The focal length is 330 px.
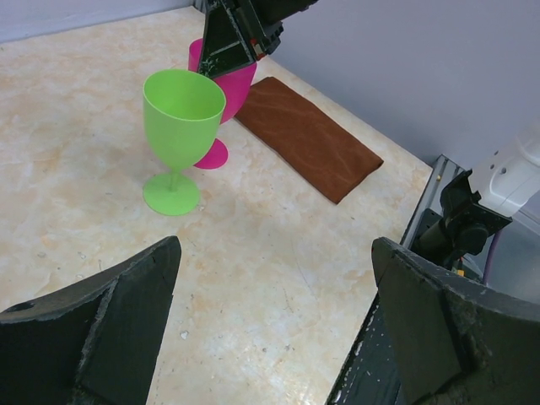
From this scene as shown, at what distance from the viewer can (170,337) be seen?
0.34 meters

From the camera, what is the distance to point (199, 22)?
0.78 meters

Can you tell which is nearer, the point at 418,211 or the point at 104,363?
the point at 104,363

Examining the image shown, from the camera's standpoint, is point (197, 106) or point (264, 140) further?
point (264, 140)

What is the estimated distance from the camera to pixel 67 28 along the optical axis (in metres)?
0.62

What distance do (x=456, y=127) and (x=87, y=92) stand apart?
2.334 ft

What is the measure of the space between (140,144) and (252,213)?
0.20m

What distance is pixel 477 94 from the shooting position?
2.126ft

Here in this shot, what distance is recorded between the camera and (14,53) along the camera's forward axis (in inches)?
20.54

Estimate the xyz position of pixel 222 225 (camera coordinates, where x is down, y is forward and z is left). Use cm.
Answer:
(3.1, 44.9, 7.1)

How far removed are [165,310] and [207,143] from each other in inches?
9.96

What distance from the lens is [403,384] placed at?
0.11 meters

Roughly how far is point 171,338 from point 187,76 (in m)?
0.28

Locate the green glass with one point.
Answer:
(181,114)

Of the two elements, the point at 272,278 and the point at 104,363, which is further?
the point at 272,278

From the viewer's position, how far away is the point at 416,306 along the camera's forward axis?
0.10 metres

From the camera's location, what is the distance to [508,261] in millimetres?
590

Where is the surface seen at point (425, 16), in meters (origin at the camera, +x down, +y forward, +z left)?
(-0.357, 0.623, -0.289)
